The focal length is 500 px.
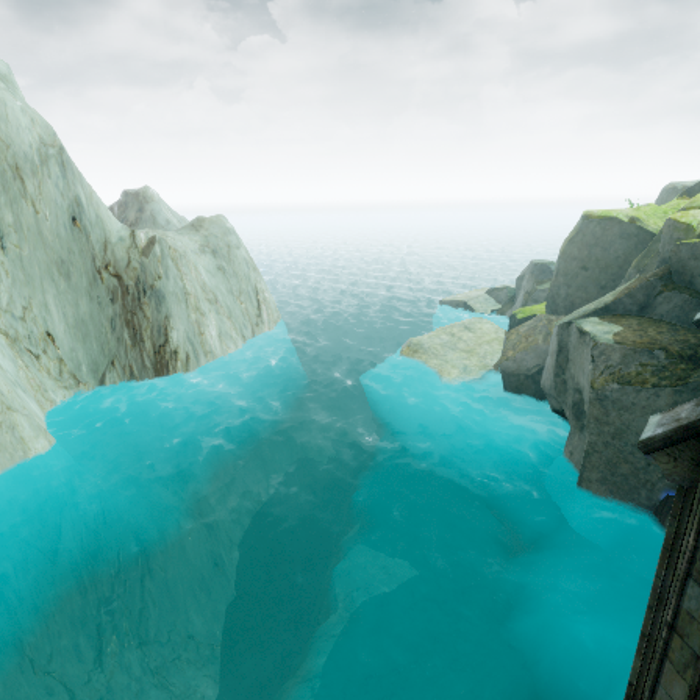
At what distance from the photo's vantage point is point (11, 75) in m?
20.7

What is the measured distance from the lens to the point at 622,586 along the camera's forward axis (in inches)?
486

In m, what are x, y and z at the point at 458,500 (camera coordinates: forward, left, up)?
(19.89, -4.11, -5.92)

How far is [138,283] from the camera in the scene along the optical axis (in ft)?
70.1

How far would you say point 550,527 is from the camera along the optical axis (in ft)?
57.4

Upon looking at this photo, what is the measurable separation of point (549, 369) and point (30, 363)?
61.2 ft

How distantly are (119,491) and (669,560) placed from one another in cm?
1633

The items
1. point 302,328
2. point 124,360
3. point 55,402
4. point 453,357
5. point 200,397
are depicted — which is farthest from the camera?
point 302,328

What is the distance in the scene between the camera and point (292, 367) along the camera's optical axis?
31243 millimetres

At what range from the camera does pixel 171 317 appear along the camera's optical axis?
22.0 m

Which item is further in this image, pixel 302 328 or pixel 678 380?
pixel 302 328

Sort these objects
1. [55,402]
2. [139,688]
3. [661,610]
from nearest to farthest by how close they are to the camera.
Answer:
[661,610]
[139,688]
[55,402]

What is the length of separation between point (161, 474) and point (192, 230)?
47.0ft

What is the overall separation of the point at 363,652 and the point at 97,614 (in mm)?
9173

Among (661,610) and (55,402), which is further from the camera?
(55,402)

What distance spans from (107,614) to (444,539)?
11.7 metres

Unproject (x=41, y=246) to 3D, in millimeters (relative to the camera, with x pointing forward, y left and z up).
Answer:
(18968, 12444, 4153)

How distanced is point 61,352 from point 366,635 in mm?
15555

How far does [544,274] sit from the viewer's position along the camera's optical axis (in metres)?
32.4

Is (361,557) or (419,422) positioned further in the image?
(419,422)

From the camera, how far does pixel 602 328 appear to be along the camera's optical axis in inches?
579

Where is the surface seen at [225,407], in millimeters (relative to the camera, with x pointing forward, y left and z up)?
(23851, 6158, -2831)

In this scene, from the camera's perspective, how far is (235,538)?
70.8 ft
